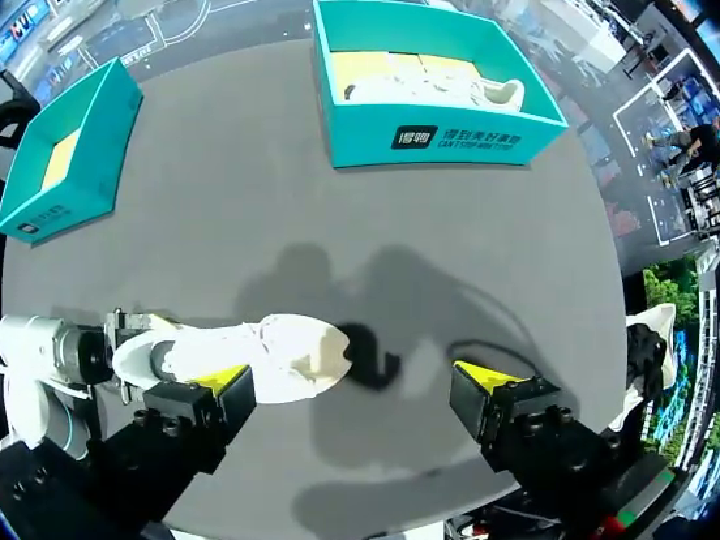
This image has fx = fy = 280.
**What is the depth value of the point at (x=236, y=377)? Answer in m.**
0.092 m

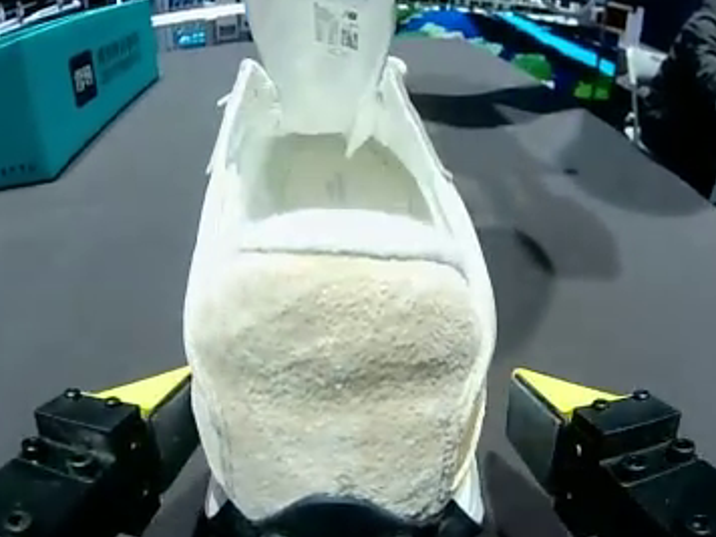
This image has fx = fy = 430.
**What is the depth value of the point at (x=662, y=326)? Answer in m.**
0.187 m

